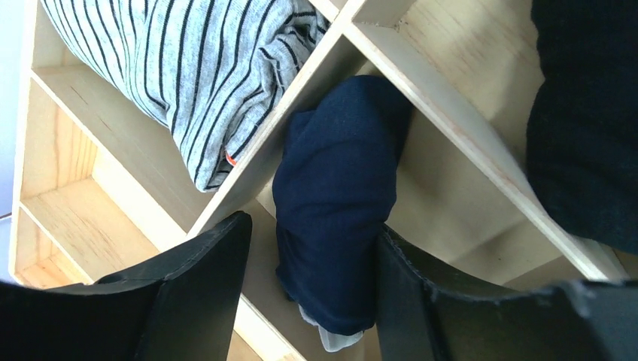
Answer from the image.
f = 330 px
Question: 90 millimetres: is the navy-blue fabric underwear near 335,165 wider than that? Write 1 for yes and 0 for no.
Answer: 0

Question: Give the depth of the navy-blue fabric underwear near 335,165 relative to the camera. Measure in millimetres.
Answer: 95 millimetres

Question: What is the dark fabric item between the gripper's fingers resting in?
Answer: A wooden compartment.

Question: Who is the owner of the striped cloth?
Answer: The photo cannot reveal that.

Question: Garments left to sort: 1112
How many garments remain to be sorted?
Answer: There are 1112 garments left to sort.

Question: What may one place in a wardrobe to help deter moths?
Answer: Cedar blocks or lavender sachets.

Question: how far is it the slanted wooden divider near 248,173 to the grey-and-white striped cloth near 195,68
Measure in millimetres.
Answer: 40 millimetres

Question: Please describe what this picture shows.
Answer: A gripper with two black fingers is positioned around a folded navy-blue cloth item in a divided wooden organiser, with a striped cloth and another dark cloth in neighbouring compartments.

